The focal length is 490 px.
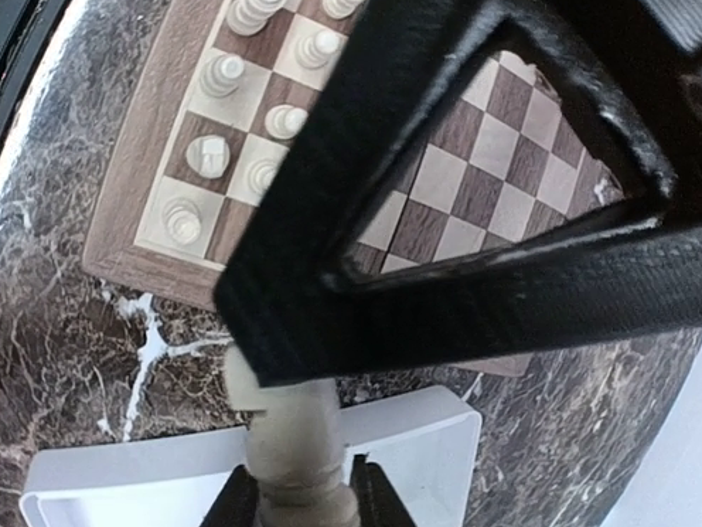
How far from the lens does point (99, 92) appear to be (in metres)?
0.198

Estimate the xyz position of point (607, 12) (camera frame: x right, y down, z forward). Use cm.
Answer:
(2.7, -2.5, 4.1)

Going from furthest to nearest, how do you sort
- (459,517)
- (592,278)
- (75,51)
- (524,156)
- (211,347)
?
1. (459,517)
2. (524,156)
3. (211,347)
4. (75,51)
5. (592,278)

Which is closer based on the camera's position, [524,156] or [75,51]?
[75,51]

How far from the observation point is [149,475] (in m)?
0.222

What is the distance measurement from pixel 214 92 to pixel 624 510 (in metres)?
0.680

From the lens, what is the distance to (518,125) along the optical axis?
267 millimetres

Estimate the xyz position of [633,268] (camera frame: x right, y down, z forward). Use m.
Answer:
(0.027, 0.001, 0.041)

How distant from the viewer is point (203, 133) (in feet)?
0.658

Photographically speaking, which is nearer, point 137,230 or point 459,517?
point 137,230

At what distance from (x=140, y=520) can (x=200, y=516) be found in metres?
0.039

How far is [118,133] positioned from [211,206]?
5.3 cm

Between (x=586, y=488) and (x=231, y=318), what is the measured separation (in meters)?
0.550

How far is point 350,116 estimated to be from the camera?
0.049 metres

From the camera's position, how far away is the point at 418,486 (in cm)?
34.1

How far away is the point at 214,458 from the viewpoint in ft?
0.794

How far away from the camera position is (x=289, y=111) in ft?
0.697

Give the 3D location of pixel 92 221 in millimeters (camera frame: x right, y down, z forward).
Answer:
(-113, -17, 191)

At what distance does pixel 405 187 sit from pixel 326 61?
7.5 centimetres

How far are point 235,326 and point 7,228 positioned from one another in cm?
20.4

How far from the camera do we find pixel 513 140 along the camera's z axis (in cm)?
26.8

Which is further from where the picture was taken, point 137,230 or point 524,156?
point 524,156

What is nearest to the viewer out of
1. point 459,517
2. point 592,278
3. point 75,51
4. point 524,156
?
point 592,278
